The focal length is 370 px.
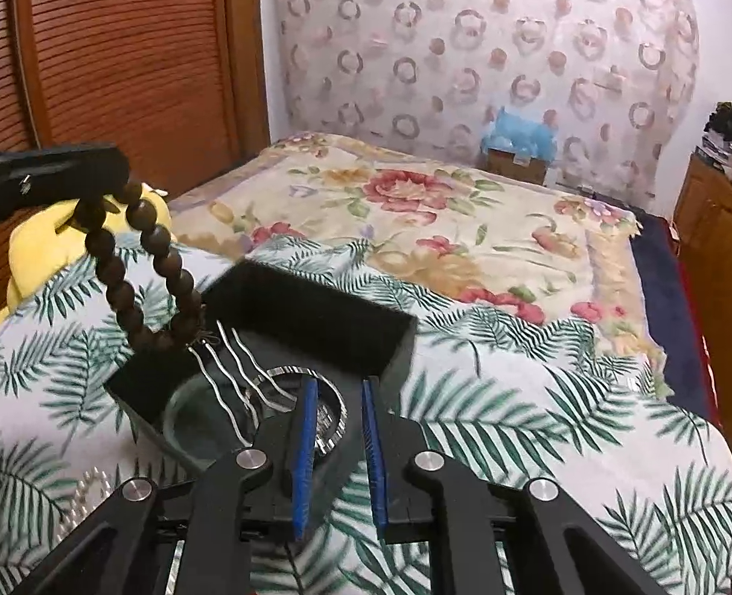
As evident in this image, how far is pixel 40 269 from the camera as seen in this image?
0.44 m

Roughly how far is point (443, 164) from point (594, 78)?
1.05 meters

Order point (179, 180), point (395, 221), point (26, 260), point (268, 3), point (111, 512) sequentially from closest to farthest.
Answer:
point (111, 512) < point (26, 260) < point (395, 221) < point (179, 180) < point (268, 3)

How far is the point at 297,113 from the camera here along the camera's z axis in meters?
2.06

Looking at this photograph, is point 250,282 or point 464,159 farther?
point 464,159

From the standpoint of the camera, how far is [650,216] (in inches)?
40.78

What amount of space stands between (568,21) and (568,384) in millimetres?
1891

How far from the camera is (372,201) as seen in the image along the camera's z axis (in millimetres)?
1028

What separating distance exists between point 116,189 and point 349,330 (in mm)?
151

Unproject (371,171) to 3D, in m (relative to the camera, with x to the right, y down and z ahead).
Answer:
(0.022, -0.418, 1.185)

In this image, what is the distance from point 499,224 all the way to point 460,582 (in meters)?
1.01

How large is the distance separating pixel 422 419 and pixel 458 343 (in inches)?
2.51

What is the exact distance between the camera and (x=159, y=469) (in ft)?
0.59

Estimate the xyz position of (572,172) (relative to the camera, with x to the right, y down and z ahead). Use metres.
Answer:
(1.093, -0.647, 1.651)

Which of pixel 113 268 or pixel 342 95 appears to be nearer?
pixel 113 268

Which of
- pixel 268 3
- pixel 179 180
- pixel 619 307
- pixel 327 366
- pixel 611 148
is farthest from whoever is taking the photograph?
pixel 268 3

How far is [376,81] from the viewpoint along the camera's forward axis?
177.8 centimetres

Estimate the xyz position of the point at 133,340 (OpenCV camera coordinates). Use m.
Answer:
(-0.106, 0.020, 0.145)

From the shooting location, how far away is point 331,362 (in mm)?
241

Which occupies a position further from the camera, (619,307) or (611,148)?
(611,148)

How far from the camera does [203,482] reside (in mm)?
68

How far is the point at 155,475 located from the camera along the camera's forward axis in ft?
0.58

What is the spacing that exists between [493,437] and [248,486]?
0.564ft
